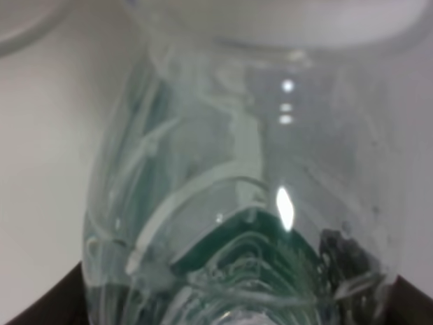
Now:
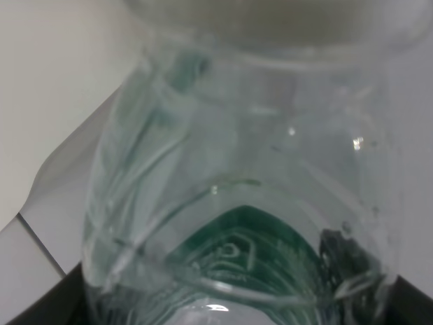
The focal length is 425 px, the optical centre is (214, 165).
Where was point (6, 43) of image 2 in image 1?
[27, 162]
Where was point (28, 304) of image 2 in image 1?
on the gripper
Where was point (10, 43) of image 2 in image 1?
[30, 160]
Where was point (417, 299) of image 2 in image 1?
on the gripper
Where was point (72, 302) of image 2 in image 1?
on the gripper
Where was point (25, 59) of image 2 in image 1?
[48, 168]
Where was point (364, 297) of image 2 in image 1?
on the gripper
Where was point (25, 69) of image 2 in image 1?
[51, 176]
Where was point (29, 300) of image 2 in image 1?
on the gripper
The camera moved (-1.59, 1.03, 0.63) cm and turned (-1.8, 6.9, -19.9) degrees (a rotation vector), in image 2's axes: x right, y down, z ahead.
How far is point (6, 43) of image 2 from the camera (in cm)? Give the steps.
Same point in image 1: (27, 162)
Lens distortion: small
Corrected for the turn = (27, 162) rotated by (1.8, -6.9, 19.9) degrees = (-22, 71)
Parallax in x = -22 − 6 = -28 px
Pixels from centre = -22 − 214 = -236 px
Depth = (focal length × move right − pixels from centre × move ahead) ÷ parallax = (425 × (-1.59) − (-236) × 0.63) ÷ (-28) = (-675.75 − (-148.68)) ÷ (-28) = -527.07 ÷ (-28) = 18.8 cm
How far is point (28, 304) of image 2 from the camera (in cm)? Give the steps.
Same point in image 1: it moves with the camera, so can't triangulate
Depth ≈ 8.3 cm
